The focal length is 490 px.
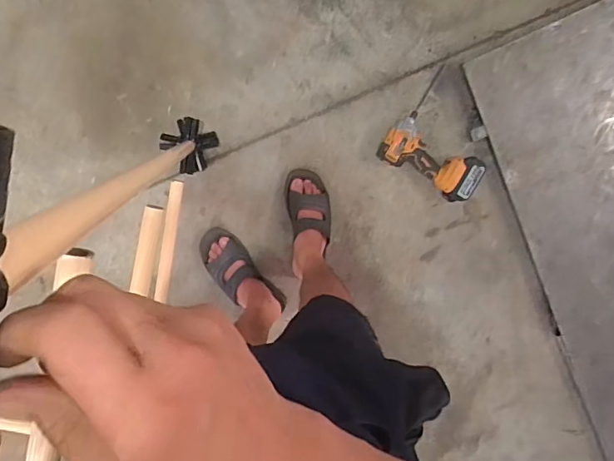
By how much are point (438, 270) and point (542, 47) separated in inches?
29.19

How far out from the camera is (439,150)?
1.347 m

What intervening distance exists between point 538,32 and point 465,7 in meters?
0.246

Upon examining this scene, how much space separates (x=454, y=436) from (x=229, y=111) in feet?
3.721

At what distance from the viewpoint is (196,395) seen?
187 mm

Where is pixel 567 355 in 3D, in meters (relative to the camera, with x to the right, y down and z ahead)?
(0.767, 0.368, 1.441)

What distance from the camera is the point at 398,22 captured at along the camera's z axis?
133.6 cm

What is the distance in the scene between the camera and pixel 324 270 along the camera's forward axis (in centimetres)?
109.0

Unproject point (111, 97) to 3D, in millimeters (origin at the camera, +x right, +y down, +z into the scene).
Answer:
(-488, -330, 1220)

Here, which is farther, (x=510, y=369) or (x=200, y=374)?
(x=510, y=369)

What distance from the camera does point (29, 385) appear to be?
186 millimetres

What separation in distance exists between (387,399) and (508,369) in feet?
3.551

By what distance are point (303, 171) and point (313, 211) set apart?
116 millimetres

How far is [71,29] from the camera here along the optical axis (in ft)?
3.917

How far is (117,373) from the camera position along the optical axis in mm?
173

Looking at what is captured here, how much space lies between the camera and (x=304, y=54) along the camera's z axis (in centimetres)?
128.4

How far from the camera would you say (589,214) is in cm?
148.4

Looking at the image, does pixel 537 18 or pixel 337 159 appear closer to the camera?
pixel 337 159

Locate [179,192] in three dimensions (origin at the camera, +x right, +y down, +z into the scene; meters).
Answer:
(-0.271, -0.080, 1.039)

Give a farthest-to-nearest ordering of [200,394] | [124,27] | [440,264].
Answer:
[440,264]
[124,27]
[200,394]

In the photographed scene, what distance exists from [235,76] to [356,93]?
12.79 inches

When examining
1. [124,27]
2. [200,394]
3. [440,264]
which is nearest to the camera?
[200,394]
